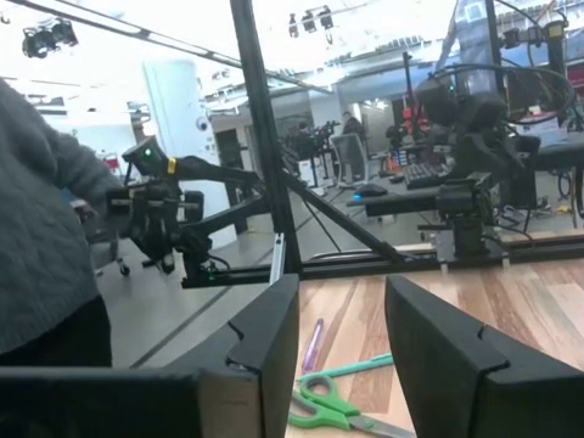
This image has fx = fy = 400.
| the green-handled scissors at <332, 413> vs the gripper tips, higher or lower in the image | lower |
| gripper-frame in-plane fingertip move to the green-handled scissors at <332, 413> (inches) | 1 to the right, 11 down |
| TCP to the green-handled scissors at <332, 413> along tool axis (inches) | 9 |
